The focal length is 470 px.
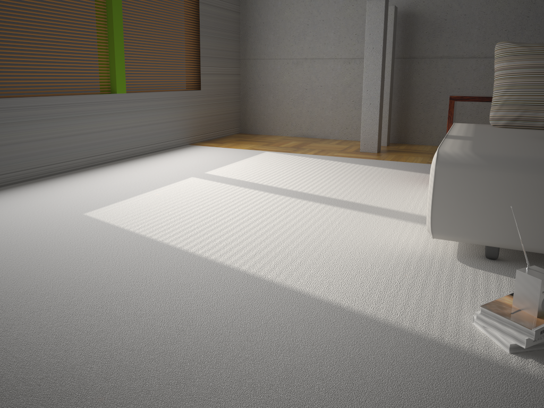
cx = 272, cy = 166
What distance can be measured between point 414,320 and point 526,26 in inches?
193

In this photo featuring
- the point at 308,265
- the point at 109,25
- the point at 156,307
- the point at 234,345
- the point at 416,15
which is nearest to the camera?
the point at 234,345

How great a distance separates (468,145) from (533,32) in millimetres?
3883

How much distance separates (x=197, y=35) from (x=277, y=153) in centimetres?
214

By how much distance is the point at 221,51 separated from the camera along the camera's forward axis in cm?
638

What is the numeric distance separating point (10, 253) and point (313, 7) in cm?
512

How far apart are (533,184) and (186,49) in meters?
4.57

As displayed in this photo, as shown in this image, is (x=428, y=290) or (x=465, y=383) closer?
(x=465, y=383)

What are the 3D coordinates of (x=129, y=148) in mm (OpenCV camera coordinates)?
(-1467, -185, 4849)

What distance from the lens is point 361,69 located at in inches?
244

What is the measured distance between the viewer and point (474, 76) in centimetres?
567

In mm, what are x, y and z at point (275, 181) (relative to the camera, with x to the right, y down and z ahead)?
(33, 127, 3842)

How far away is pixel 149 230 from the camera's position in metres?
2.61

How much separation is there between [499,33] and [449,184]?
4123 mm

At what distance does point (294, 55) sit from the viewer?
21.4 feet

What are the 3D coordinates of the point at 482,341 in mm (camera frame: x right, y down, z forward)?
(692, 575, 1544)

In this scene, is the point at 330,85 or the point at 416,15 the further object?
the point at 330,85

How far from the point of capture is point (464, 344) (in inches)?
60.0

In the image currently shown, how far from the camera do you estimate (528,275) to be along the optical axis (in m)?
1.52

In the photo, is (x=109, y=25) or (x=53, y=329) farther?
(x=109, y=25)

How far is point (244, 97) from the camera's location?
695cm

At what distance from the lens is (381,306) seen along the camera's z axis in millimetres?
1773

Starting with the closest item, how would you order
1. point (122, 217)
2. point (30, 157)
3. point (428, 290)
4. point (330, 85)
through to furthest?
1. point (428, 290)
2. point (122, 217)
3. point (30, 157)
4. point (330, 85)
